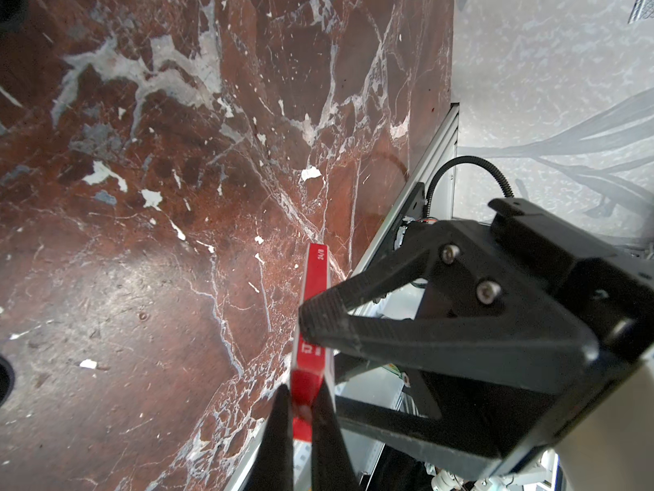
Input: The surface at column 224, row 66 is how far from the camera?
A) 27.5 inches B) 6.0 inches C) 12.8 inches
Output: B
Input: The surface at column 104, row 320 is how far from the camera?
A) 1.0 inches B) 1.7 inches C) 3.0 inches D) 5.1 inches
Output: D
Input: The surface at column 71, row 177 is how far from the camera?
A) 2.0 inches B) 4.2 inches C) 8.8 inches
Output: B
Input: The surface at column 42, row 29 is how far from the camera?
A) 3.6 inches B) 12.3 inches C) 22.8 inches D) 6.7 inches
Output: A
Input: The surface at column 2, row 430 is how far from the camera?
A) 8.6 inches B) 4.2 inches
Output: B
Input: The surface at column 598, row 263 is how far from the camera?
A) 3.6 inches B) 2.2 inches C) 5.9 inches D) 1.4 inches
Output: A
